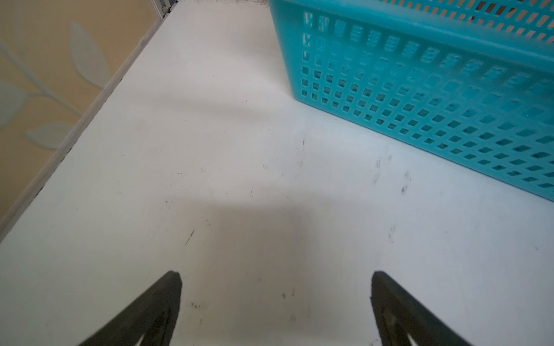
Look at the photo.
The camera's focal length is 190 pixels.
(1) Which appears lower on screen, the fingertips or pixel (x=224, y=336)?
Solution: Pixel (x=224, y=336).
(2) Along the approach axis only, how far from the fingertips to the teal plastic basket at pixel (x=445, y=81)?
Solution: 2.5 inches.
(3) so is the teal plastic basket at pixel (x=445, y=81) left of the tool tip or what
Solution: No.
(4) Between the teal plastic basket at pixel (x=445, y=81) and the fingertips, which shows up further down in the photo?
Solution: The fingertips.
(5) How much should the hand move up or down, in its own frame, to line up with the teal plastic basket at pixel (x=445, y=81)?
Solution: Up: 3.2 inches.
